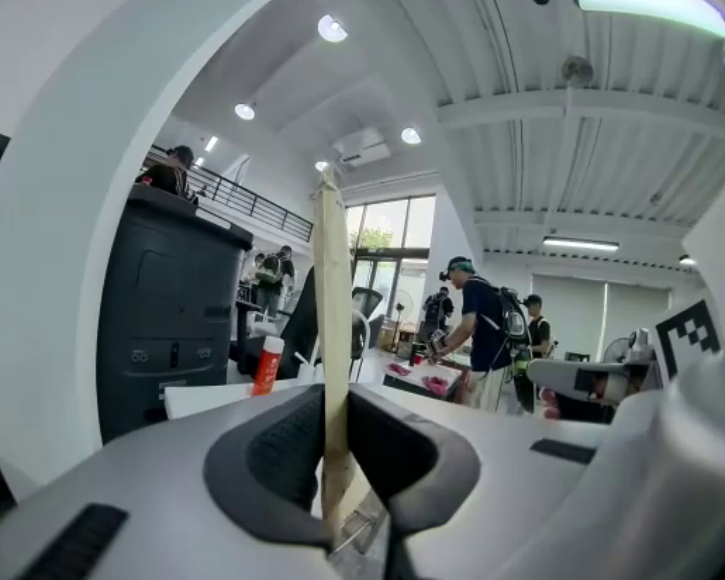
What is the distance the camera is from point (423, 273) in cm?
511.0

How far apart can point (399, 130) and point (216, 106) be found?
4.234 m

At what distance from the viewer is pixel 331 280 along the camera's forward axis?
0.099 meters

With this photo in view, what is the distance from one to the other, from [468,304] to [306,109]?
5.188m

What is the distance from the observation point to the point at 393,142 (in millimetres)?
4554

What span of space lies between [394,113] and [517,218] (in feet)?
10.578

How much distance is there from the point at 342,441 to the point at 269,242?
6.077 meters

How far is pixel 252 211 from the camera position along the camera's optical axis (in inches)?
195.54

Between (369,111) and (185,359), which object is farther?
(369,111)

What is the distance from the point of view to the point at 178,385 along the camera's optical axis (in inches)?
20.14

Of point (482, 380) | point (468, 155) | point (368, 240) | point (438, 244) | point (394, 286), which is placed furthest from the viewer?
point (368, 240)

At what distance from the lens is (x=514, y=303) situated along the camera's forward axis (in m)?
1.149

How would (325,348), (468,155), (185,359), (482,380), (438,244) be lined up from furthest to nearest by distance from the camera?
(438,244) > (468,155) > (482,380) > (185,359) > (325,348)

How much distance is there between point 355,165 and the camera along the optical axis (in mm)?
5531

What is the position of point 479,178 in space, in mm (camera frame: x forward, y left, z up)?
(2187, -1376, 1270)

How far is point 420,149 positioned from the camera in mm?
4624

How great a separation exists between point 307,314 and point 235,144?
216.36 inches

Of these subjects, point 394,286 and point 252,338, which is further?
point 394,286

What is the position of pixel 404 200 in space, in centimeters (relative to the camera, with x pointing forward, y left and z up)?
(561.3, -119.5, 244.1)

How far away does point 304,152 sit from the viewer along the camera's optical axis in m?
5.296

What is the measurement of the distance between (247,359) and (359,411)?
108.1 centimetres

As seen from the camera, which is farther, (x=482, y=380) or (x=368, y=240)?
(x=368, y=240)

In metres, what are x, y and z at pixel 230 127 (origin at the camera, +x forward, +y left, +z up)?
(3.713, 3.025, 3.912)
